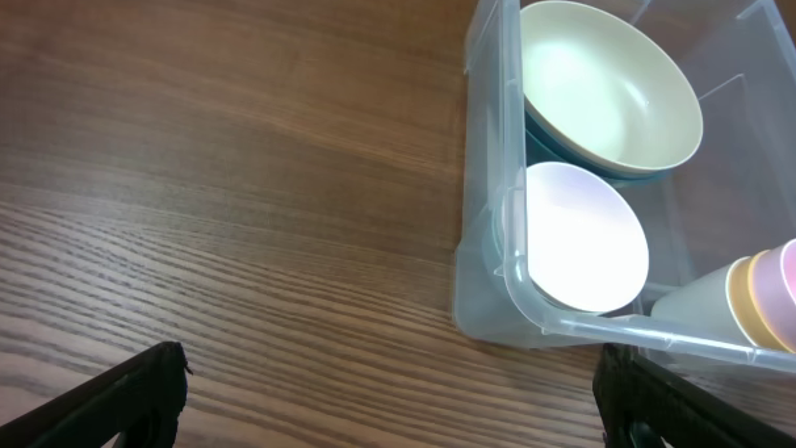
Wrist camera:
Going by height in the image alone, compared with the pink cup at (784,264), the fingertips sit lower.
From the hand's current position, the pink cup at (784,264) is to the right.
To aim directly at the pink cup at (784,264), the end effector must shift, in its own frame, down.
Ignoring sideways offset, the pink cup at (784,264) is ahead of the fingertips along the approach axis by 157 millimetres.
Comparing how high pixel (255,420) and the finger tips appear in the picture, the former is lower.
